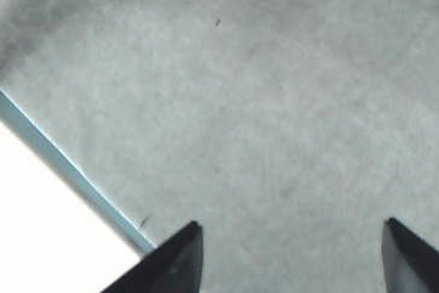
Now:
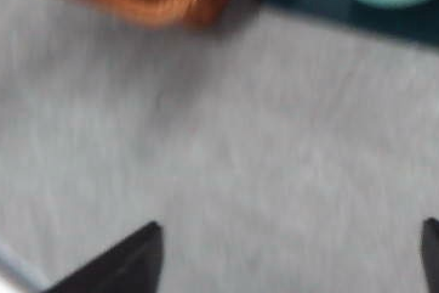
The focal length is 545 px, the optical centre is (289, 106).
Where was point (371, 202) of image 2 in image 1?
[419, 158]
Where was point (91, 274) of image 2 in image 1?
on the gripper
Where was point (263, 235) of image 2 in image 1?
[302, 168]
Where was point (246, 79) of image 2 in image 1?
[312, 15]
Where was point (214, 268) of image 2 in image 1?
[247, 189]
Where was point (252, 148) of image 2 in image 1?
[306, 83]
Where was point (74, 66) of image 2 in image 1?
out of view
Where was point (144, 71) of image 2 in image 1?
out of view
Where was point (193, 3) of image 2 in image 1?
out of view
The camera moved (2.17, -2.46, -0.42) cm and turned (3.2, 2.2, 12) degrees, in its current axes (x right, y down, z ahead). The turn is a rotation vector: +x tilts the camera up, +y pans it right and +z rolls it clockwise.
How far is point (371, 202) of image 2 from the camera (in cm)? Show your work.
In image 1: (419, 158)
Lens distortion: small
Corrected for the turn = (419, 158) rotated by (-3.2, -2.2, -12) degrees = (409, 162)
Parallax in y = 162 − 202 = -40 px
Pixels from centre = 162 − 106 = 56 px
Depth = (focal length × move down − pixels from centre × move ahead) / parallax = (545 × (-2.46) − 56 × (-0.42)) / (-40) = (-1340.7 − (-23.52)) / (-40) = -1317.18 / (-40) = 32.9 cm
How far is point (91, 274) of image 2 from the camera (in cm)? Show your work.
In image 1: it moves with the camera, so can't triangulate
Depth ≈ 9.7 cm
